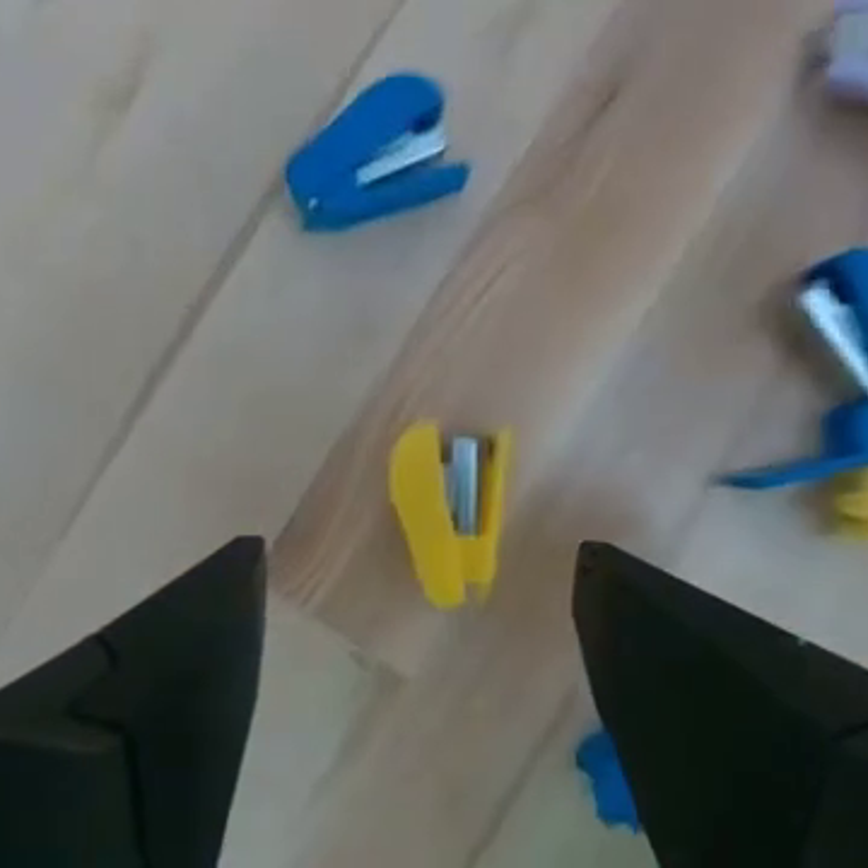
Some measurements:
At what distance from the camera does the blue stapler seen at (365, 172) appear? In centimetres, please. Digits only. 17.1
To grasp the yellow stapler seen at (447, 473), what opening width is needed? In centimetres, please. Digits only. 2.2
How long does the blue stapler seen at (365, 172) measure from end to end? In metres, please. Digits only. 0.037
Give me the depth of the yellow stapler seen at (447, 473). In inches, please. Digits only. 6.7
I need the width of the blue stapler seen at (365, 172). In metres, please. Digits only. 0.025
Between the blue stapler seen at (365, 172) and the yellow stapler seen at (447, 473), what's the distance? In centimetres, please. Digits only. 6.8
